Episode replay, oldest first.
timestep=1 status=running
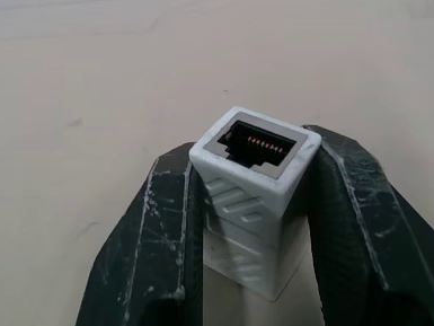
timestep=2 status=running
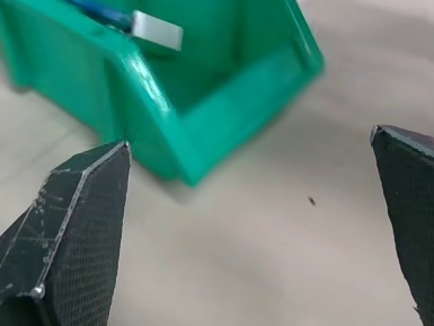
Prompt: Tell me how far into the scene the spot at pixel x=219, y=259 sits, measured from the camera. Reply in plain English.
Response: About 19.2 cm.

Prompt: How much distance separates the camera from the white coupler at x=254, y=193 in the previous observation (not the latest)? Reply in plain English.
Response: Depth: 7.8 cm.

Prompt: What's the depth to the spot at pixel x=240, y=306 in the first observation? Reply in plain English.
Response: Close to 8.7 cm.

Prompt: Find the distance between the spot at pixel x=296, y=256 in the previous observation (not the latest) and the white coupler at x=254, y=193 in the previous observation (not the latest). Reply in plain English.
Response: Roughly 2.3 cm in a straight line.

